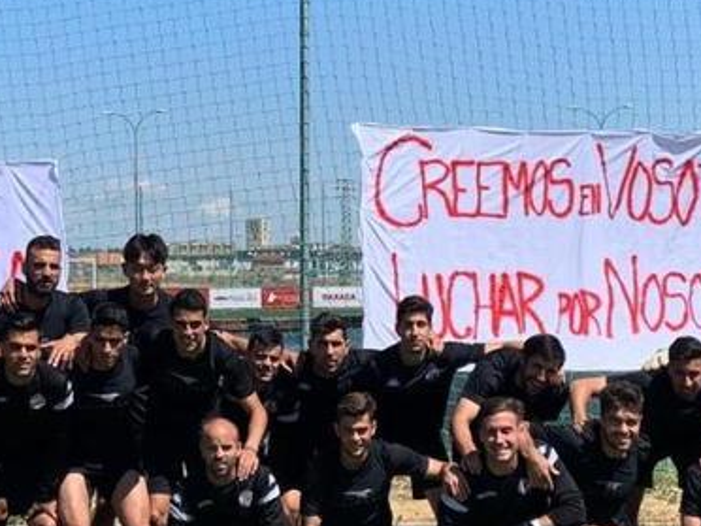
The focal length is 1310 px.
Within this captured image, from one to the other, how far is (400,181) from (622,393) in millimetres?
2758

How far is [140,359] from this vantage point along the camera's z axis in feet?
21.4

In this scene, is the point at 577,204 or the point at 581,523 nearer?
the point at 581,523

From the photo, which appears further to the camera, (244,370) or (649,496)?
(649,496)

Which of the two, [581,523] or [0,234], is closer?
[581,523]

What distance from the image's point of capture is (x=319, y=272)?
899 centimetres

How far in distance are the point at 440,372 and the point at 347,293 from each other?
5.45m

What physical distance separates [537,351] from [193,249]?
3.14 meters

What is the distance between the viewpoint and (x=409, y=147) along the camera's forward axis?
8615mm

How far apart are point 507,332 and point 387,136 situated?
4.98 feet

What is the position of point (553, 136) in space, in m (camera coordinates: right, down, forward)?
(1.36, -0.86, 8.94)

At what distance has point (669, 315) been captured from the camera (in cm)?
900

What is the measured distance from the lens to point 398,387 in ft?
22.4

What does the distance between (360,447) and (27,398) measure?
1.60 m

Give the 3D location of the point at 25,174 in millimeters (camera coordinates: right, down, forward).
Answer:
(-2165, -589, 8586)

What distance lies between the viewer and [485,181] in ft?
28.8

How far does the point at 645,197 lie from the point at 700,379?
261 centimetres

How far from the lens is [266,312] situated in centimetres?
2130

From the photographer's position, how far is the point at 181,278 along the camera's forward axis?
976 cm

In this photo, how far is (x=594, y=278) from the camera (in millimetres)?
8903

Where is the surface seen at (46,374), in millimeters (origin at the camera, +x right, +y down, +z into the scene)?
(-1430, 523, 6086)
